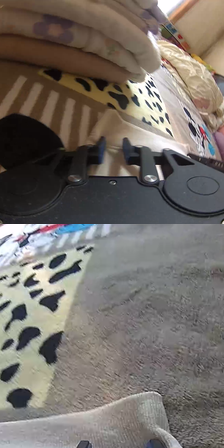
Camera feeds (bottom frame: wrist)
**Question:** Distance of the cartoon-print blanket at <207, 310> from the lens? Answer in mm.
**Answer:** 221

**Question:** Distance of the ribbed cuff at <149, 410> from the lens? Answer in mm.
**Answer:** 151

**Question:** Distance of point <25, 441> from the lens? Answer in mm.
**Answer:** 166

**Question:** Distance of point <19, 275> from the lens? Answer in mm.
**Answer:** 411

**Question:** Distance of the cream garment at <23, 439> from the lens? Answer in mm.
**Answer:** 168

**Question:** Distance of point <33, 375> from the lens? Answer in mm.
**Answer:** 235

